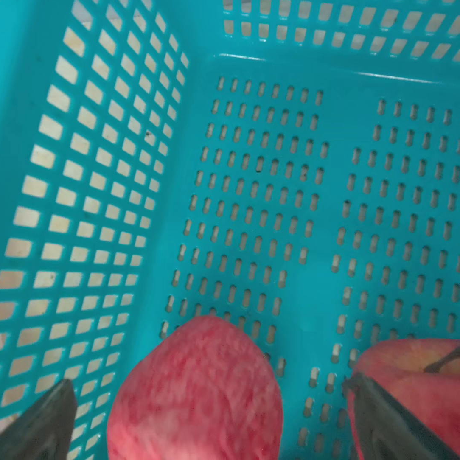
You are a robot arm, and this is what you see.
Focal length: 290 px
<question>how far to the apple near column 189, row 413 from the fingertips</question>
<answer>22 mm</answer>
<question>Sideways, where's the basket near column 87, row 172 compared to the fingertips?</question>
<answer>Left 57 mm</answer>
<question>please estimate depth for the basket near column 87, row 172</question>
<answer>123 mm</answer>
